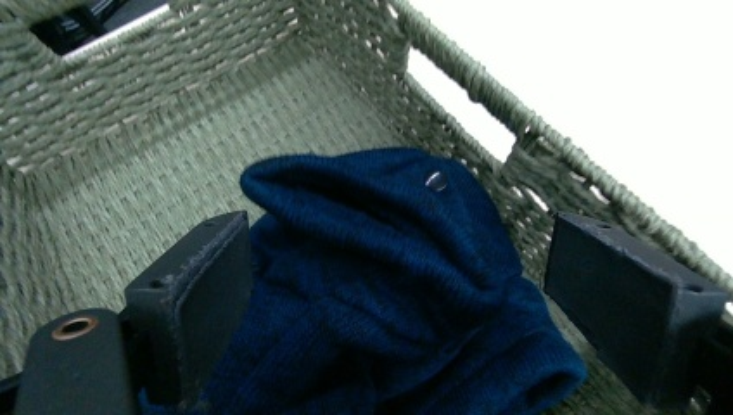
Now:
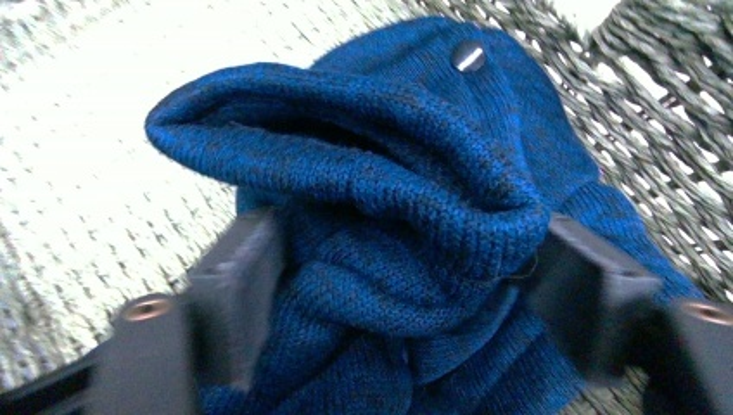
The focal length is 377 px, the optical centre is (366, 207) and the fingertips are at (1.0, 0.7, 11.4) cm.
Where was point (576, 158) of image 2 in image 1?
[506, 256]
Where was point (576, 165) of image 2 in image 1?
[506, 261]
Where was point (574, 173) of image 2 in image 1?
[505, 267]
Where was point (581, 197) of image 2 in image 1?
[510, 284]
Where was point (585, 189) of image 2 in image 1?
[512, 279]
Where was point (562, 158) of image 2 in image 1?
[497, 255]
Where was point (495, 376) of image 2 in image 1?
[433, 399]
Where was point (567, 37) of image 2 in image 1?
[488, 169]
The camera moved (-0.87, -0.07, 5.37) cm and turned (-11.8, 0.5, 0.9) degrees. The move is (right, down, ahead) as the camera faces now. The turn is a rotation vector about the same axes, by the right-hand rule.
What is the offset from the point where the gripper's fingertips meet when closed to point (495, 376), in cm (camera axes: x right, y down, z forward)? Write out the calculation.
In image 1: (433, 399)
Lens distortion: small
With the camera's turn undone = (433, 399) rotated by (11.8, -0.5, -0.9) degrees = (427, 308)
Shift in x = 427 - 495 = -68 px
Pixels from centre = 427 - 366 = 61 px
Depth = (focal length * move right - pixels from centre * move ahead) / shift = (377 * (-0.87) - 61 * 5.37) / (-68) = (-327.99 - 327.57) / (-68) = -655.56 / (-68) = 9.6 cm
Right of the camera = (x - centre x) * depth / focal length = (495 - 366) * 9.6 / 377 = 3.3 cm
Down from the camera = (y - centre y) * depth / focal length = (376 - 207) * 9.6 / 377 = 4.3 cm
From the fingertips = (right, down, depth) - fingertips = (3.3, 4.3, 9.6) - (1.0, 0.7, 11.4) = (2.3, 3.6, -1.8) cm
Would closing now pinch that exact spot? no
